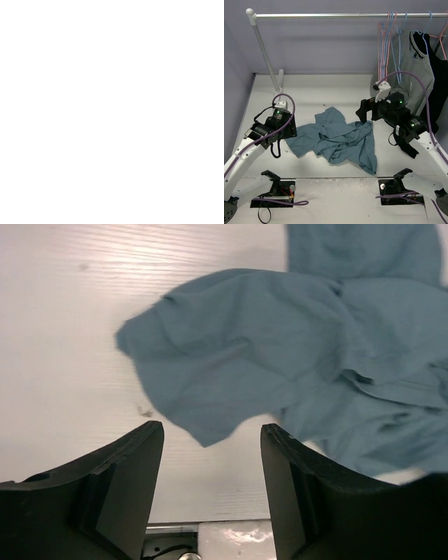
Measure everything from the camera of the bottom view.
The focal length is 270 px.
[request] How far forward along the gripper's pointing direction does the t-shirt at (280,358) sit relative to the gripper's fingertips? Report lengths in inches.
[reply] 5.3 inches from the fingertips.
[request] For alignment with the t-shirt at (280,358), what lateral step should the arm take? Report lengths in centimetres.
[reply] Probably 6.8 centimetres to the right.
